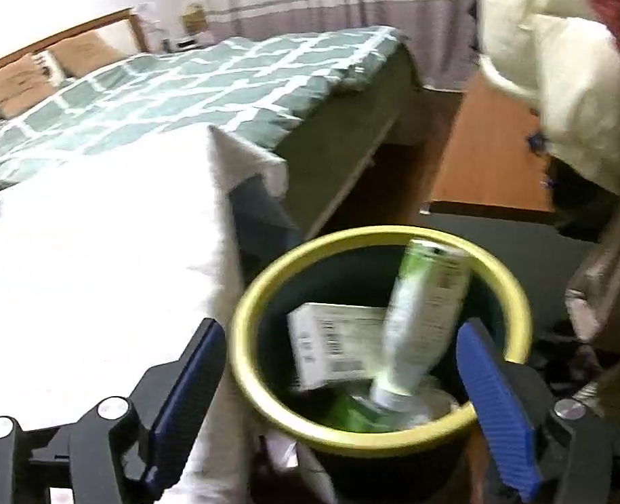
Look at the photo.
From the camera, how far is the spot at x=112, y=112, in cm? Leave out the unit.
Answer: 162.2
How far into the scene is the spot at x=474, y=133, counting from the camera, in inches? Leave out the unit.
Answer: 33.3
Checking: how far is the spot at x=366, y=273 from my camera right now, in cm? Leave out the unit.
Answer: 42.3
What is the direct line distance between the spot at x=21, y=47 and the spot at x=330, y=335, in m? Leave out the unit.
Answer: 2.923
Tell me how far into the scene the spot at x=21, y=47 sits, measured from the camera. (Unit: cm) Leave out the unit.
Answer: 202.8
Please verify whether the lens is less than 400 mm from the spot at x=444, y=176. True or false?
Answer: false
